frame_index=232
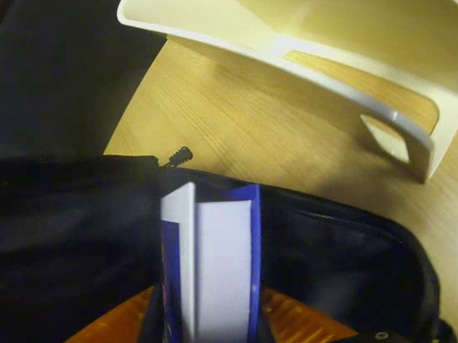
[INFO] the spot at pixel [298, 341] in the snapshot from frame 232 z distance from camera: 7.5 centimeters
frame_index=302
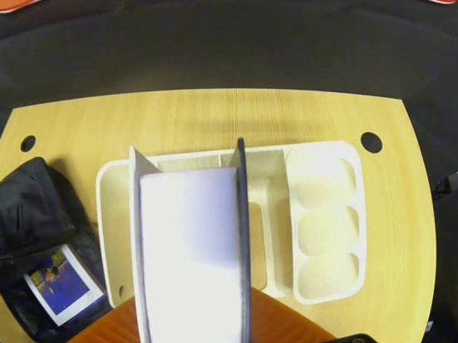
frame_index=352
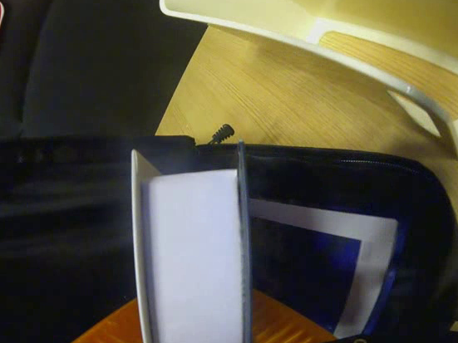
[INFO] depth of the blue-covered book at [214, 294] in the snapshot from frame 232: 9.3 centimeters
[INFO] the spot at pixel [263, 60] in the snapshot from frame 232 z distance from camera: 10.8 centimeters
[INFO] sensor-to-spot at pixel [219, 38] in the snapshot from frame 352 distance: 44.0 centimeters
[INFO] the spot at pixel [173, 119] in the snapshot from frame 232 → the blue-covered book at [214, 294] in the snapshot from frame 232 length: 34.7 centimeters
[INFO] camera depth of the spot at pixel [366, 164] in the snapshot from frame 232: 20.6 centimeters
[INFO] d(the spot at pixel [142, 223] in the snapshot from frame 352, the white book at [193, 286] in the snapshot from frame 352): 3.3 centimeters
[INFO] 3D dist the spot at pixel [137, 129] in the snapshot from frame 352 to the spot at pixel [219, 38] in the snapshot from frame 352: 29.7 centimeters
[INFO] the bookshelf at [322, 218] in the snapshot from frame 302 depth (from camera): 31.4 centimeters
